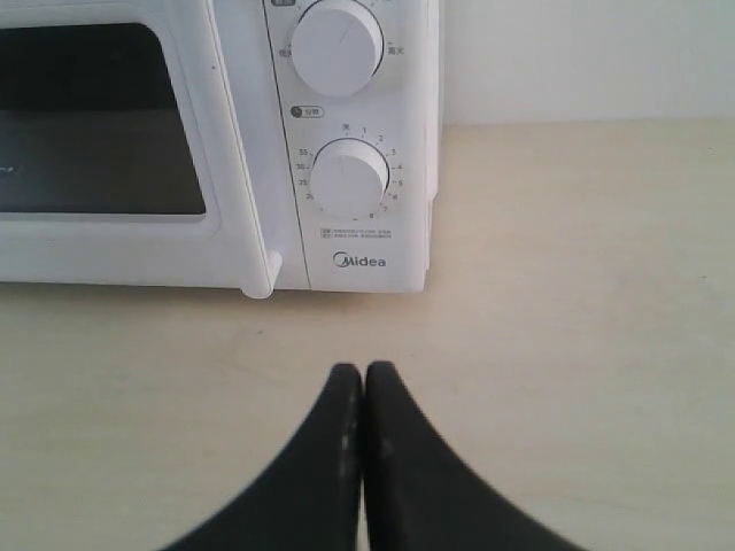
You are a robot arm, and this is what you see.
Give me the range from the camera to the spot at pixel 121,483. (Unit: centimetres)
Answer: 30.5 centimetres
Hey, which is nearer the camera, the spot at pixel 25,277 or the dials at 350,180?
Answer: The dials at 350,180
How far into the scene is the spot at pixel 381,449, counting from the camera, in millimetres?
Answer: 84 millimetres
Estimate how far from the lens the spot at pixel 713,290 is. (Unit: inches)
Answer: 15.6 inches
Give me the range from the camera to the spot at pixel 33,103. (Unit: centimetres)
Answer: 35.8 centimetres
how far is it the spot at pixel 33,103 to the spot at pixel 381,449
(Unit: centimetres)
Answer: 36.6 centimetres
